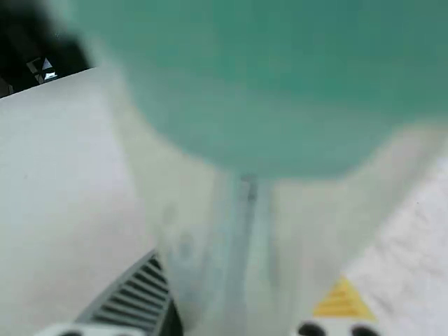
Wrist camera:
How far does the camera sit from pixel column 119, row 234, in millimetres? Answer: 243 millimetres.
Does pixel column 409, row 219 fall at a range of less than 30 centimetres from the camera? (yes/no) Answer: yes
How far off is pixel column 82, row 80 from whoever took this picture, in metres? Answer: 0.382 metres from the camera.
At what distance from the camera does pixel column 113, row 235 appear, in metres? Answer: Close to 0.243 metres.
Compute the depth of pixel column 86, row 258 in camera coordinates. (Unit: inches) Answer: 9.2 inches from the camera.
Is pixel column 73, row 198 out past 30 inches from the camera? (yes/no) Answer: no
